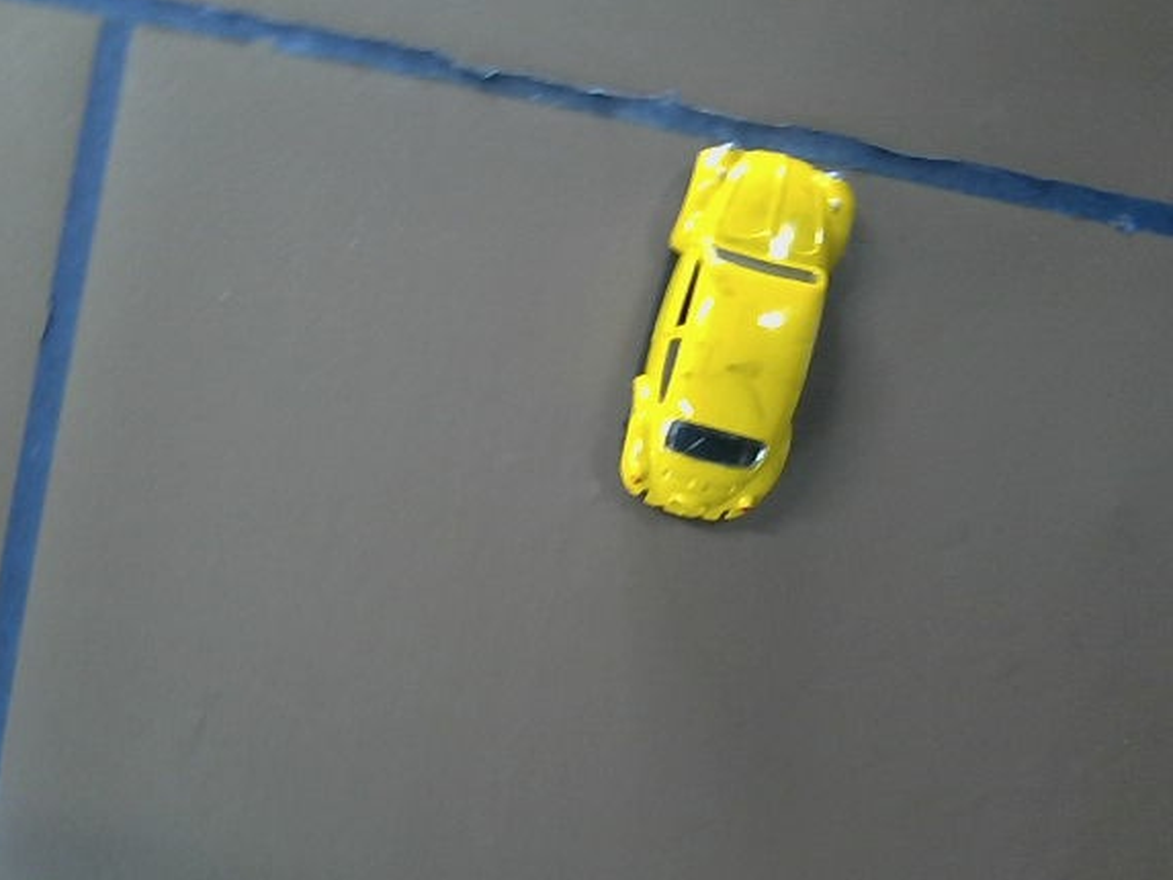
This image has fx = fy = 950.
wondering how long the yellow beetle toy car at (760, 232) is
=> 0.105 m
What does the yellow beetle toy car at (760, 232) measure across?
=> 0.043 m
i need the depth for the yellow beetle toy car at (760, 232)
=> 0.264 m
